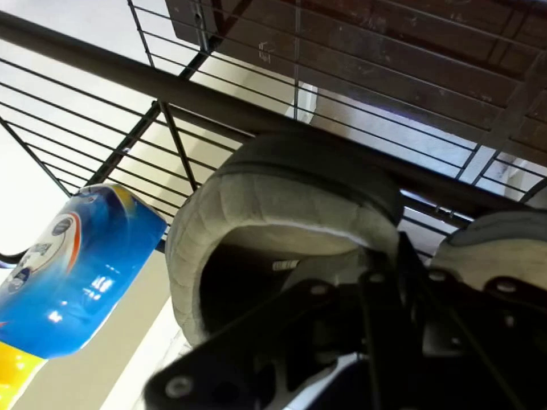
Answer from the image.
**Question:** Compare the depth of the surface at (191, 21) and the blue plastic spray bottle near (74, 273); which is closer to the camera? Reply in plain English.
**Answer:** Of the surface at (191, 21) and the blue plastic spray bottle near (74, 273), the camera is closer to the blue plastic spray bottle near (74, 273).

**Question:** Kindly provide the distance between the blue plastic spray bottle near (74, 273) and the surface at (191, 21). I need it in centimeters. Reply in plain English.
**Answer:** Between the blue plastic spray bottle near (74, 273) and the surface at (191, 21), the distance is 45.2 cm.

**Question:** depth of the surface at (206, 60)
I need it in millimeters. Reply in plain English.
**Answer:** The surface at (206, 60) has a depth from the camera of 681 mm.

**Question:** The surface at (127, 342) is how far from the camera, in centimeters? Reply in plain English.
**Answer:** The surface at (127, 342) has a depth from the camera of 125.2 cm.

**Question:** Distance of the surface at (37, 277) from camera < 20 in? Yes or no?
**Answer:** Yes

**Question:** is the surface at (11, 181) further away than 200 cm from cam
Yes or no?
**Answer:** No

